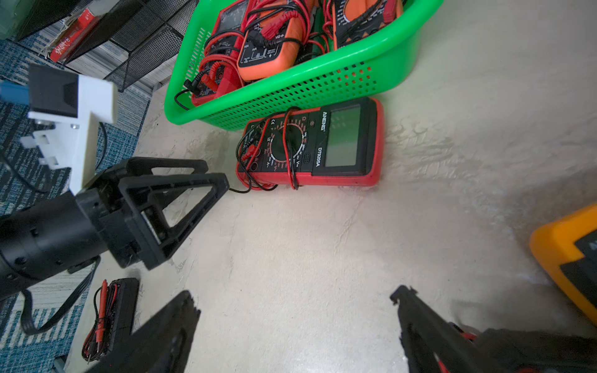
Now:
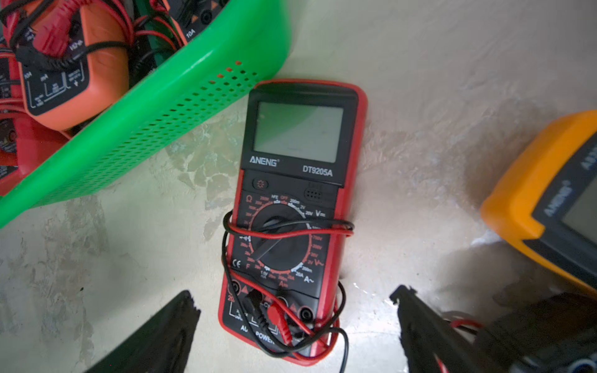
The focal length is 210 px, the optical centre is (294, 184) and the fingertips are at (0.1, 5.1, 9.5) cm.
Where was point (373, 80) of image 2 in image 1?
[467, 114]
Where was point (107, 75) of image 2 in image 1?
[287, 56]
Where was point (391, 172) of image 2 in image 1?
[456, 188]
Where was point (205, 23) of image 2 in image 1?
[355, 41]
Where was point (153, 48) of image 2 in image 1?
[312, 51]
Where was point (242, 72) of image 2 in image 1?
[367, 77]
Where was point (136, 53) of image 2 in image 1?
[301, 52]
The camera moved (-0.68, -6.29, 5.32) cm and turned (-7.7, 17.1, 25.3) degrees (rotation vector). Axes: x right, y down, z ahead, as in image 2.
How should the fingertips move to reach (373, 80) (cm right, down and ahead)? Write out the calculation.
Match in image 1: (467, 114)
Lens distortion: small
With the camera's turn undone = (467, 114) rotated by (7.7, -17.1, -25.3) degrees = (345, 45)
Disparity in y = 45 - 80 = -35 px
Pixels from centre = 45 - 184 = -139 px
Depth = (focal length × move down - pixels from centre × move ahead) / disparity = (210 × (-6.29) - (-139) × 5.32) / (-35) = (-1320.9 - (-739.48)) / (-35) = -581.42 / (-35) = 16.6 cm
Right of the camera ≈ 6.2 cm
Down from the camera ≈ -7.7 cm
Offset = (right, down, depth) - fingertips = (6.2, -7.7, 16.6) - (0.1, 5.1, 9.5) = (6.1, -12.8, 7.1) cm
Between the fingers? no
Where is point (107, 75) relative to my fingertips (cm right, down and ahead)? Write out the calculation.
Match in image 1: (287, 56)
Lens distortion: small, but non-square pixels can throw off triangulation
Depth ≈ 14.6 cm
Right of the camera ≈ -13.0 cm
Down from the camera ≈ -7.1 cm
Offset = (right, down, depth) - fingertips = (-13.0, -7.1, 14.6) - (0.1, 5.1, 9.5) = (-13.1, -12.2, 5.1) cm
Between the fingers? no
